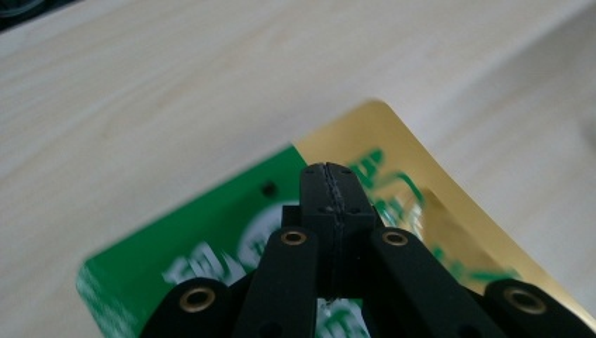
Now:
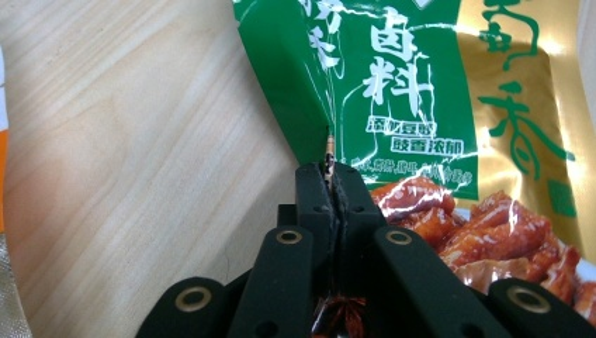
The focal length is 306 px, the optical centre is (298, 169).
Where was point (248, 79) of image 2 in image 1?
out of view
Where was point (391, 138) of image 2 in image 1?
out of view
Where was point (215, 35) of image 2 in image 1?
out of view
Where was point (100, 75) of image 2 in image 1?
out of view
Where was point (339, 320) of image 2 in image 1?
out of view
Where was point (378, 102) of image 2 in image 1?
out of view
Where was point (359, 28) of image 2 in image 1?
out of view
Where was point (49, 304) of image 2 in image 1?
out of view
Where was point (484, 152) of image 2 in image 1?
out of view
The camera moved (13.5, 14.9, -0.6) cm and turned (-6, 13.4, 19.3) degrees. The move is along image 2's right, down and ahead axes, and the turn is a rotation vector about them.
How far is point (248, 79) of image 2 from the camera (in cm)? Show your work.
Match in image 1: out of view, so can't triangulate
Depth ≈ 13.4 cm
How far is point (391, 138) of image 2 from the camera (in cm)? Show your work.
Match in image 1: out of view, so can't triangulate
Depth ≈ 10.9 cm
